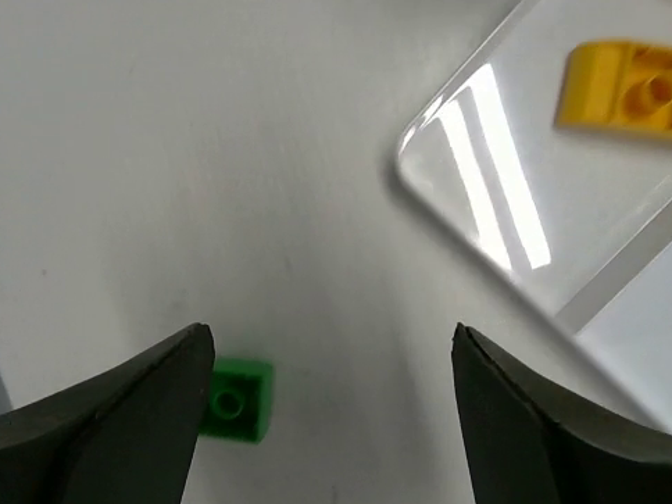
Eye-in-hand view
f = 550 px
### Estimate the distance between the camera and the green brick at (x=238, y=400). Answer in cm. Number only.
23.6

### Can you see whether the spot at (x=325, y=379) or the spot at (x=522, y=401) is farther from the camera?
spot at (x=325, y=379)

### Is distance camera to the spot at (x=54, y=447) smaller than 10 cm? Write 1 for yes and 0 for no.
1

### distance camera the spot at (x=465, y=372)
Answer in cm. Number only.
13.3

